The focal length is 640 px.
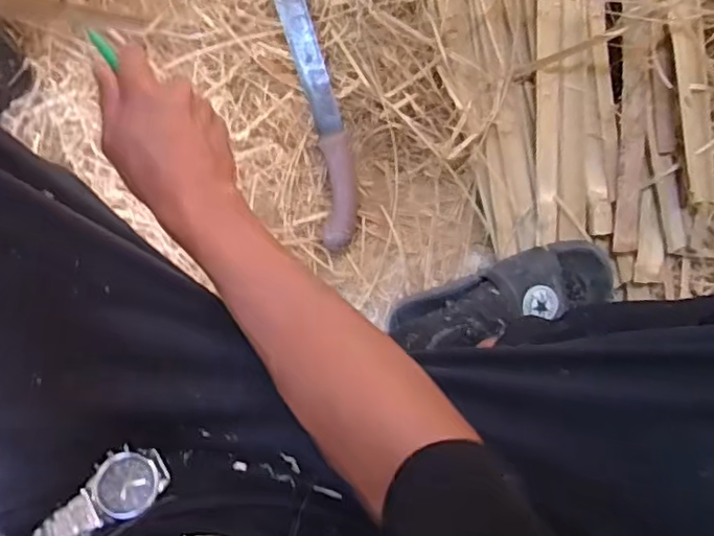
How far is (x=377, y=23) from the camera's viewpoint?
72.4 centimetres

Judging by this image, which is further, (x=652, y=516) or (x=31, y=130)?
(x=31, y=130)

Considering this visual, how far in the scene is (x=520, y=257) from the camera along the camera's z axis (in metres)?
0.725

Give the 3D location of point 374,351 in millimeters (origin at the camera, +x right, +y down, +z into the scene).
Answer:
(9, 45, 352)

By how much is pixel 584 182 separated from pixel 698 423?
0.377 metres

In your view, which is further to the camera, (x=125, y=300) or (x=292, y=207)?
(x=292, y=207)

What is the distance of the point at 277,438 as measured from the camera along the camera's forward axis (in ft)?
1.307

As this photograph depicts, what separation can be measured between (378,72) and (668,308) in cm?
41.7

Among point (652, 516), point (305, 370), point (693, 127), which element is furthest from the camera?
point (693, 127)

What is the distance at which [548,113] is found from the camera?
2.303ft

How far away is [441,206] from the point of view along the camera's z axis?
78.1 cm

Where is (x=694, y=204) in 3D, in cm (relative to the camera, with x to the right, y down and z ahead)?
(38.3, -7.5, 74.8)

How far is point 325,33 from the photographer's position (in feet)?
2.396

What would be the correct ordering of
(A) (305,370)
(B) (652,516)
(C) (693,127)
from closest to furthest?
1. (A) (305,370)
2. (B) (652,516)
3. (C) (693,127)

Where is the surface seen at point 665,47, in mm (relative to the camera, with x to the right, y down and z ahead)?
(324, -235, 683)

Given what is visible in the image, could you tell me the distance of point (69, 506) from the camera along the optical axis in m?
0.378

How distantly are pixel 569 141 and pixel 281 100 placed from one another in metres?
0.326

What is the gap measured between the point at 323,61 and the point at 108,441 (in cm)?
50.6

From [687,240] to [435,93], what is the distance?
340 mm

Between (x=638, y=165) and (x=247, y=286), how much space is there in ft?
1.728

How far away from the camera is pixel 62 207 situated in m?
0.350

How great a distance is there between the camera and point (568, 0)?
2.222 ft

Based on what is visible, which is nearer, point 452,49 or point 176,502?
point 176,502
